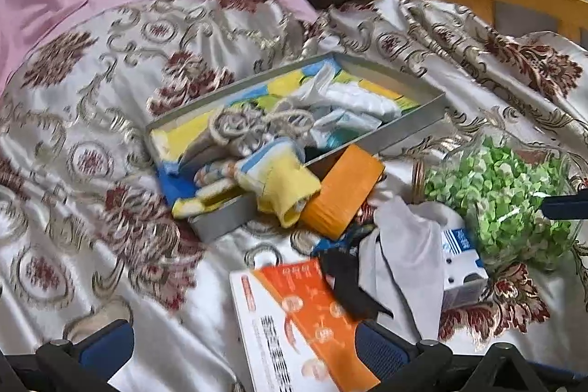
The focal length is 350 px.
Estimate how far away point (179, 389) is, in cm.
20.7
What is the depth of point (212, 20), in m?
0.522
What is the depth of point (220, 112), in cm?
31.7
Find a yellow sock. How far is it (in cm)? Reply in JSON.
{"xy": [281, 188], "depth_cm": 27.2}
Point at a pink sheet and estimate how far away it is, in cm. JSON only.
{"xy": [11, 0], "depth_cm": 59.2}
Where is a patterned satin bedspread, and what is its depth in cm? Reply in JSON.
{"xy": [66, 179], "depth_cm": 41.4}
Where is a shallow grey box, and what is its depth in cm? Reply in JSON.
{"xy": [392, 135], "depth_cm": 34.5}
